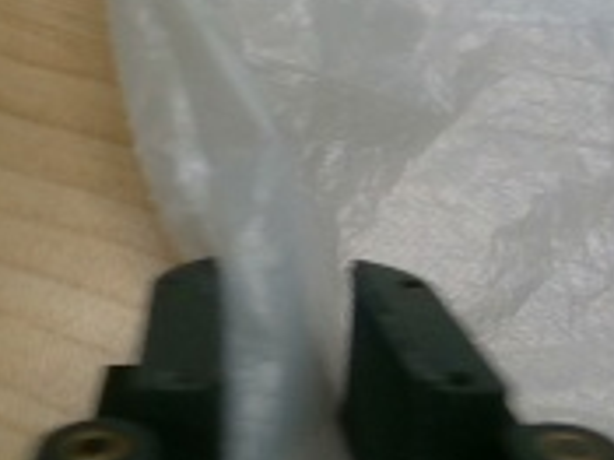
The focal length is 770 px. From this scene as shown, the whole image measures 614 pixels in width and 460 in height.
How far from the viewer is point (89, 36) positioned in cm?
13.8

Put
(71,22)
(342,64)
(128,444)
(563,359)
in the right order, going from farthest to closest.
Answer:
(71,22) > (342,64) > (563,359) > (128,444)

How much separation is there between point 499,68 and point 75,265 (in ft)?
0.237

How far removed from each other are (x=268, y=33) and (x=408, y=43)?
22 mm

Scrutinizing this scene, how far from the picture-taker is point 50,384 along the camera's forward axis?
0.349ft

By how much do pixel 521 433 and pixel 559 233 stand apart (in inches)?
1.63

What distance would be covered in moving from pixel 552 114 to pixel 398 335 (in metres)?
0.055

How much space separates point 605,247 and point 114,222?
70 millimetres

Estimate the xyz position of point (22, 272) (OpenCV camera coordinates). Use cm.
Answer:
(-4.4, 0.6, 11.5)

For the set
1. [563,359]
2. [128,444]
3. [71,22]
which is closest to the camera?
[128,444]

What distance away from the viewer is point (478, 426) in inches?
2.82

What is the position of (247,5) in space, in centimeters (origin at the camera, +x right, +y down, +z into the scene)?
(-1.0, -3.6, 12.5)

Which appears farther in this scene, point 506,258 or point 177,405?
point 506,258

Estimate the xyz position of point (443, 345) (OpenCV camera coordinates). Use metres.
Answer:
(0.013, 0.012, 0.077)

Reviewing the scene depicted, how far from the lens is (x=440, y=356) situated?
0.076 meters

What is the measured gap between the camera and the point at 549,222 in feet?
0.348

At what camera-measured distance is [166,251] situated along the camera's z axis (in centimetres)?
10.2

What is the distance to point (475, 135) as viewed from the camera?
11.4cm

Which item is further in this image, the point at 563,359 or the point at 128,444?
the point at 563,359

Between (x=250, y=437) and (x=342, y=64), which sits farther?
(x=342, y=64)

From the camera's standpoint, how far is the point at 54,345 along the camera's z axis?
0.358 feet

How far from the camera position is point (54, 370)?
0.107 metres
